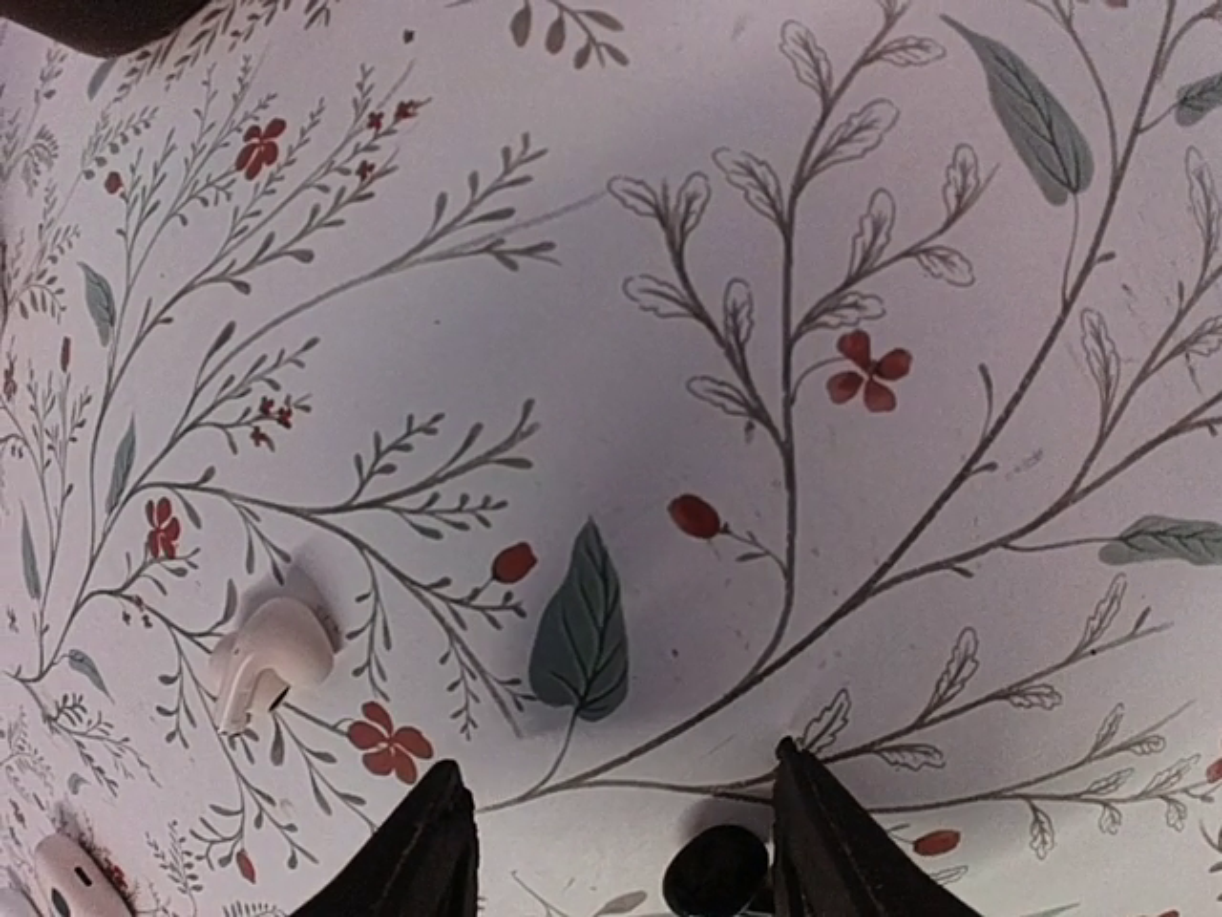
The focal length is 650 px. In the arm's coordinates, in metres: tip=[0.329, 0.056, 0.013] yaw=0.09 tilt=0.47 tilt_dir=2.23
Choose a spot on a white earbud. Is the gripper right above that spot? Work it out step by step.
White earbud: pixel (281, 650)
Where the gripper would land: (634, 764)
Gap right in the image ≈ -0.064 m
Gap up in the image ≈ 0.018 m
Image right, in the arm's axes = (cos(yaw), sin(yaw)) = (cos(0.09), sin(0.09)) = (0.996, 0.090)
Image up, in the arm's axes = (-sin(yaw), cos(yaw)) = (-0.090, 0.996)
Move = gap right × image right + gap up × image up = -0.064 × (0.996, 0.090) + 0.018 × (-0.090, 0.996) = (-0.065, 0.012) m
Goal = tip + move = (0.329, 0.056) + (-0.065, 0.012) = (0.264, 0.068) m
Distance to move = √((-0.065)² + 0.012²) = 0.066 m
Lined up (within 0.02 m)? 0.066 ≥ 0.02, so no
